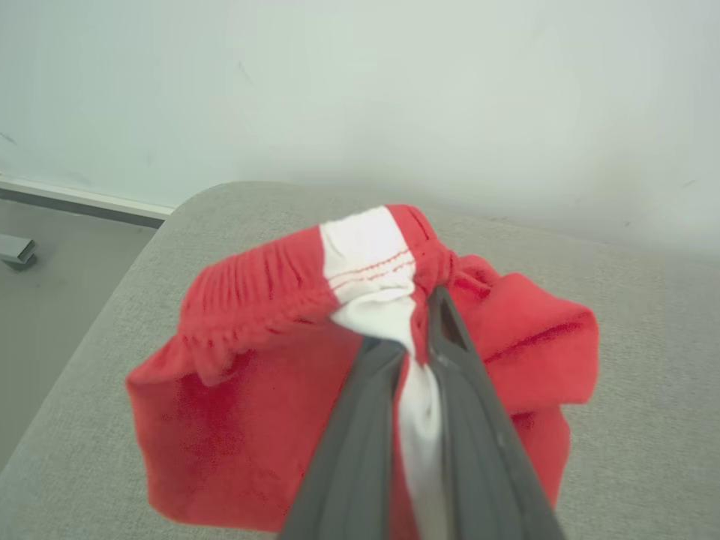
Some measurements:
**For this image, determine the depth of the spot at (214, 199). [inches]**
Maybe 15.2 in.

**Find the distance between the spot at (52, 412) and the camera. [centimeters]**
It's about 23.3 cm away.

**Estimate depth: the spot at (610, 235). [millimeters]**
Its depth is about 498 mm.

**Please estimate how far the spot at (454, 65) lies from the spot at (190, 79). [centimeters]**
About 30.9 cm.

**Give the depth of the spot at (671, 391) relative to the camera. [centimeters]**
I'd estimate 24.7 cm.

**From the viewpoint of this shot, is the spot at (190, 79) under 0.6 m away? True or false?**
True

